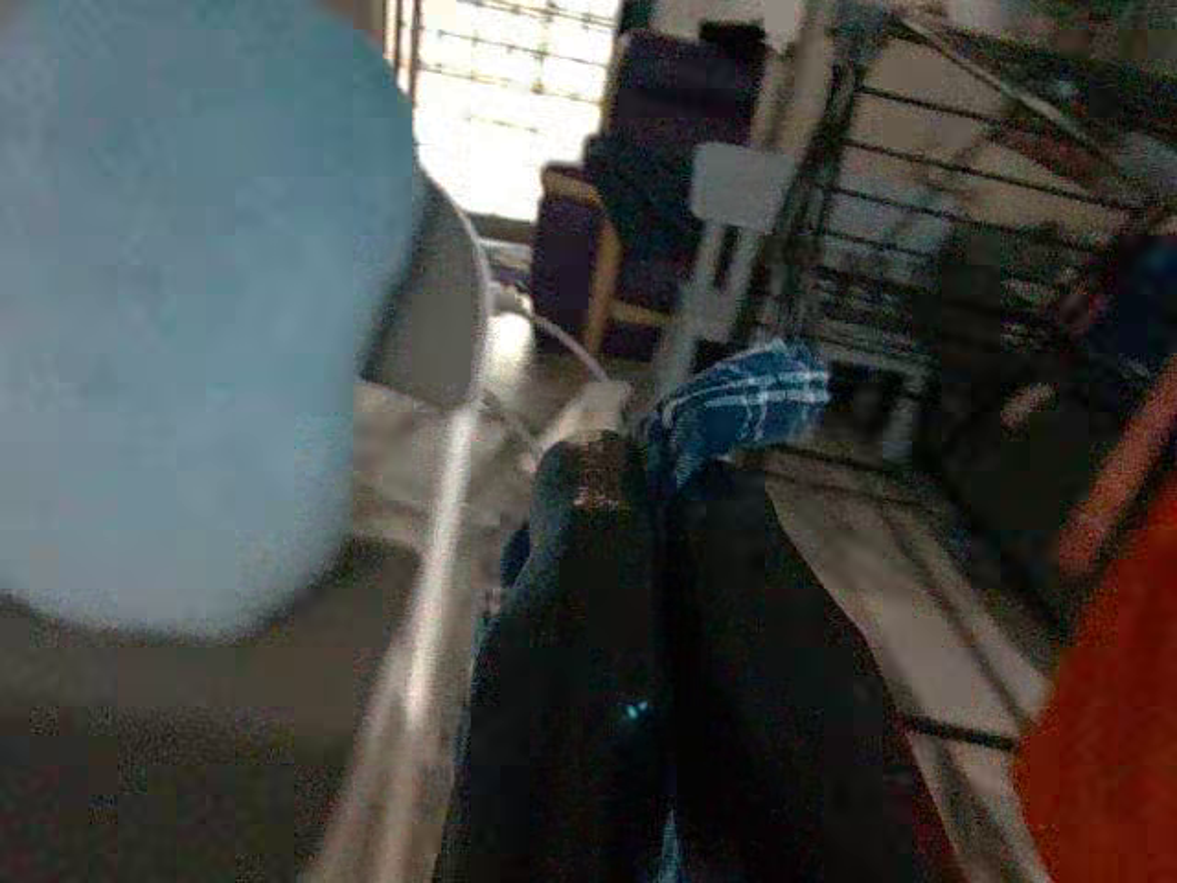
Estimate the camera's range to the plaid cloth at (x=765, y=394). 8.3 centimetres
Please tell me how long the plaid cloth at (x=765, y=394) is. 2.3 centimetres
